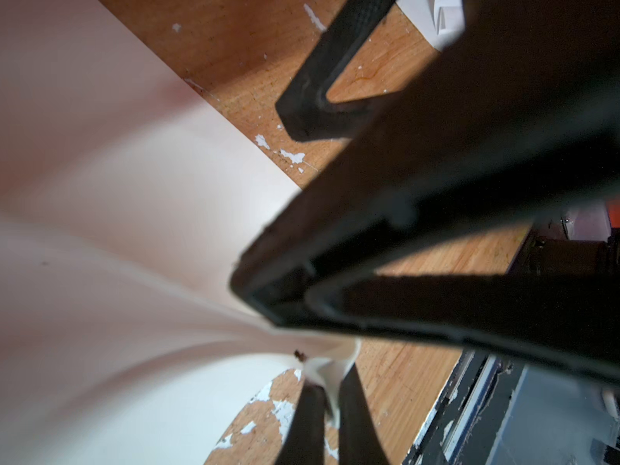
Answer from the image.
The spot at x=46, y=244 has a depth from the camera of 113 mm.
The camera is separated from the spot at x=398, y=374 by 212 mm.
Of the two, the spot at x=36, y=40 and the spot at x=285, y=419, the one nearest the camera is the spot at x=36, y=40.
The spot at x=291, y=164 is at a depth of 166 mm.
From the lens, the spot at x=247, y=205 is about 153 mm away.
In this image, the depth of the spot at x=45, y=169 is roughly 113 mm.
